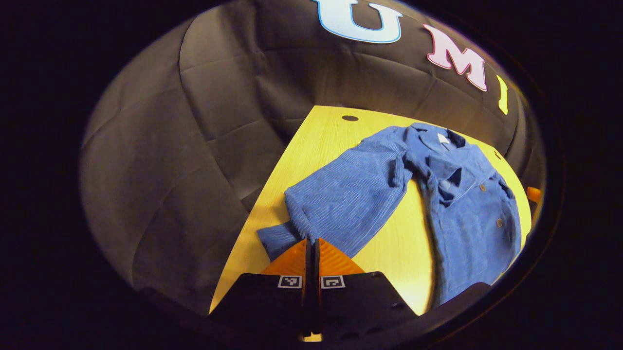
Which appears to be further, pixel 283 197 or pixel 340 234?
pixel 283 197

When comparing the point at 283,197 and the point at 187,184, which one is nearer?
the point at 283,197

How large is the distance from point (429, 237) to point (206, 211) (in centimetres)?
72.3

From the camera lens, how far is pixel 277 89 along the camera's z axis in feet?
1.62

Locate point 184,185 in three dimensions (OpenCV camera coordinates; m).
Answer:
(-0.459, 0.027, 0.421)

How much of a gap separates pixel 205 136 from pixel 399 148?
2.011ft

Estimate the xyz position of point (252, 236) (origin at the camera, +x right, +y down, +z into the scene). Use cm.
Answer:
(-7.4, 8.1, 17.2)

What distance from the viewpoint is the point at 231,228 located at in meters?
0.68

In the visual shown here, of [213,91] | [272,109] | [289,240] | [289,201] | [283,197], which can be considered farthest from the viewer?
[272,109]

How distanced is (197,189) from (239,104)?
404mm

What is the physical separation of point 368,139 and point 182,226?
721mm

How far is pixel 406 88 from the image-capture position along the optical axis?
0.41 meters

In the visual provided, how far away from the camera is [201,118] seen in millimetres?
407

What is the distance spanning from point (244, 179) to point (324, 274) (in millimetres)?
725

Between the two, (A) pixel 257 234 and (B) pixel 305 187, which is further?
(B) pixel 305 187

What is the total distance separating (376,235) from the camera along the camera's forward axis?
0.18 meters

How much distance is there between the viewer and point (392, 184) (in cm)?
21.7

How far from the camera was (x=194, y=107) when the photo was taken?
0.36 m

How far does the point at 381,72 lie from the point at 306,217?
570 mm

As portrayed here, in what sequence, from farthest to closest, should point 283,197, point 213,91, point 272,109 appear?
point 272,109 > point 213,91 > point 283,197

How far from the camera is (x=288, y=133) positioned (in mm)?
688

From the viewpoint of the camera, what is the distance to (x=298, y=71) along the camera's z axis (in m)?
0.43

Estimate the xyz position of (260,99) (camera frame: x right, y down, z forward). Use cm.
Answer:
(-21.0, -36.3, 53.0)
